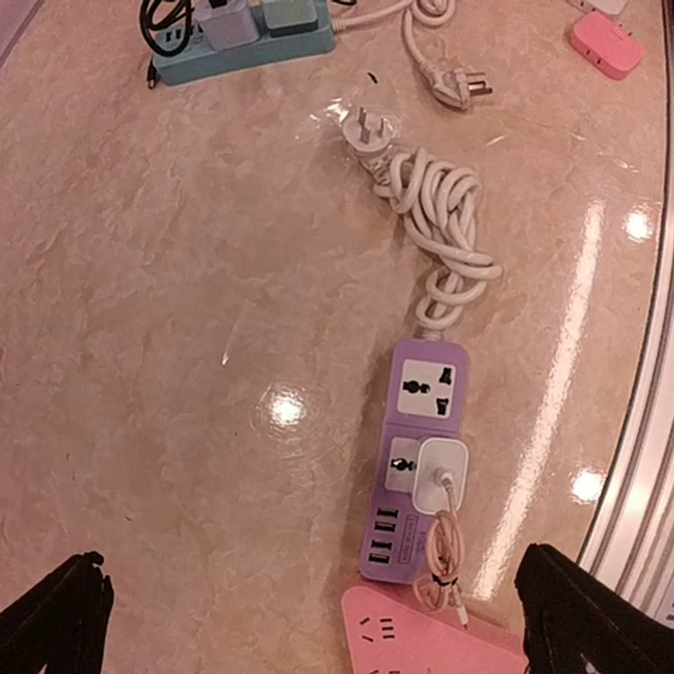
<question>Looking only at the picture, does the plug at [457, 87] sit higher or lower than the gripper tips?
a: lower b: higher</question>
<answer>b</answer>
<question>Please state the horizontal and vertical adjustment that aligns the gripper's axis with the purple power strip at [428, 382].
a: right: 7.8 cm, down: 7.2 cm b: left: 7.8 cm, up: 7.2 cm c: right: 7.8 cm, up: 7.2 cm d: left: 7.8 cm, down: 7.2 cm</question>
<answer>a</answer>
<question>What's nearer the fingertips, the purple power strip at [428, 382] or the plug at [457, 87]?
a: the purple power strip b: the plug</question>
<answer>a</answer>
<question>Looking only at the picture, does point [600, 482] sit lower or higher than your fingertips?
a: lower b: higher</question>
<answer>b</answer>
